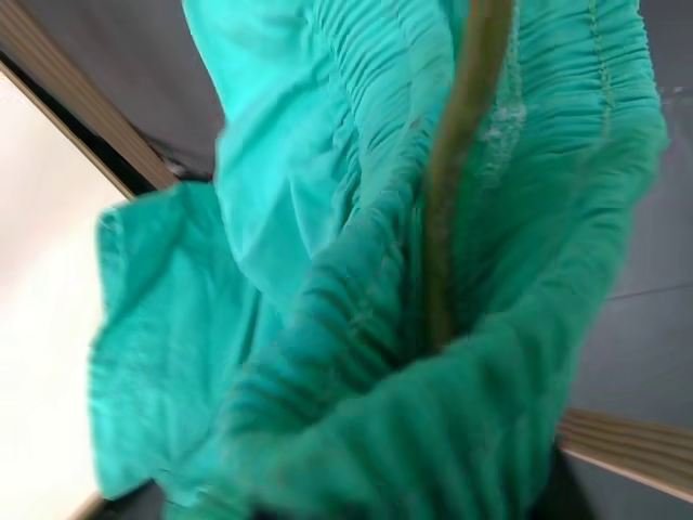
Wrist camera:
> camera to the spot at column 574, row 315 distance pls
2.9 in
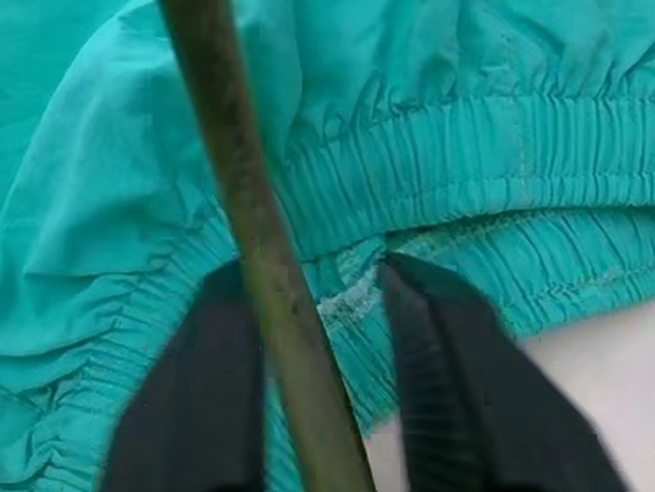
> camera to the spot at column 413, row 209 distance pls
5.3 in
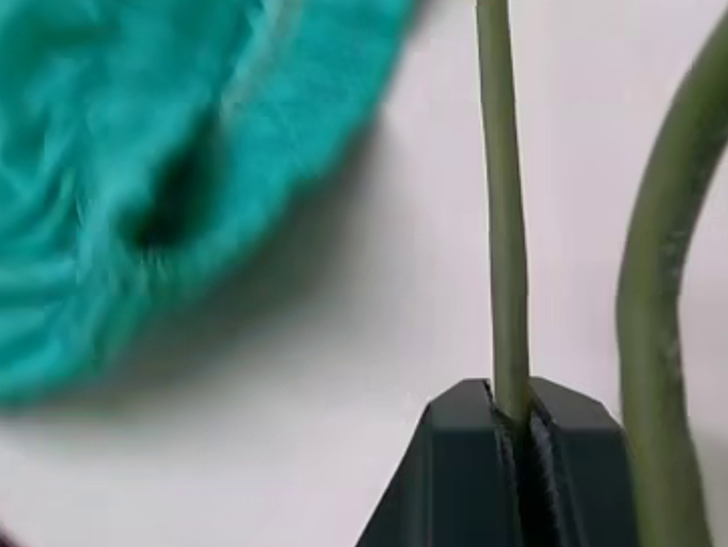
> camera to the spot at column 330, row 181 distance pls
6.4 in
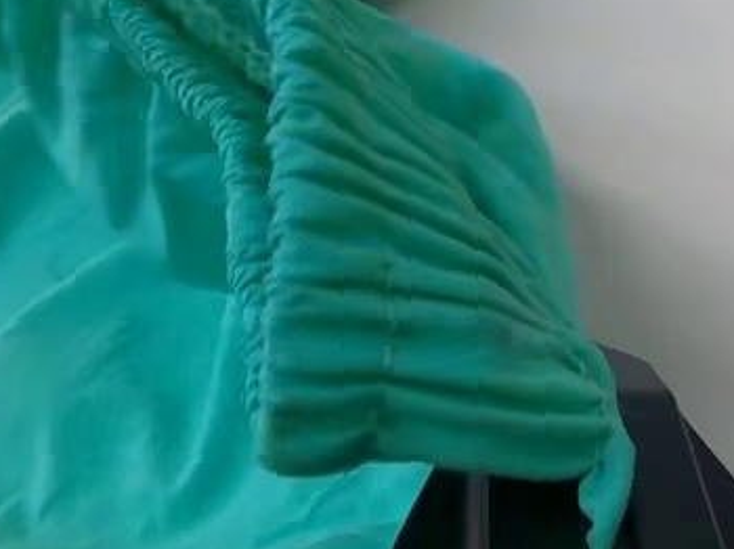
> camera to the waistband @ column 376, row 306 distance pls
2.5 in
